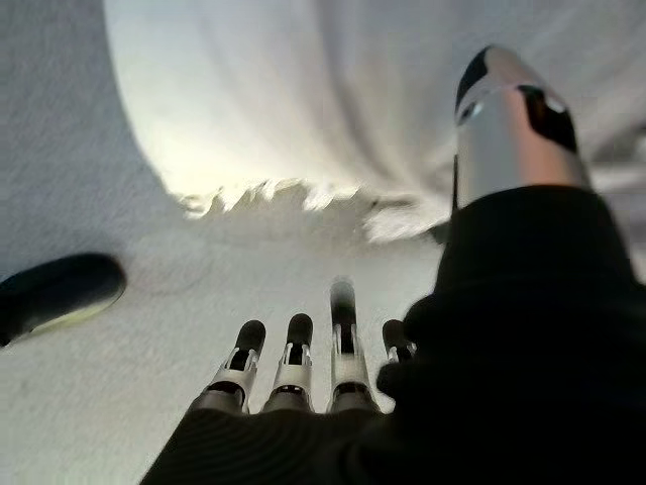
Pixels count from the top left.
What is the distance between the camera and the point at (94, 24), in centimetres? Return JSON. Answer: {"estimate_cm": 30.4}
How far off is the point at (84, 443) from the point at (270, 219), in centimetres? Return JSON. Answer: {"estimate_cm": 34.9}
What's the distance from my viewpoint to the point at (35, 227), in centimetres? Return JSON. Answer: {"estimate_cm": 32.1}
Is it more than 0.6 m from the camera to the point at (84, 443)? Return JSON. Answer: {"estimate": false}
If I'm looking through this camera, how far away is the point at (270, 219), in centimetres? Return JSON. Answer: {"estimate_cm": 39.3}
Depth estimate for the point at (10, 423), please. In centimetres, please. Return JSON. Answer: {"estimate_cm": 34.3}
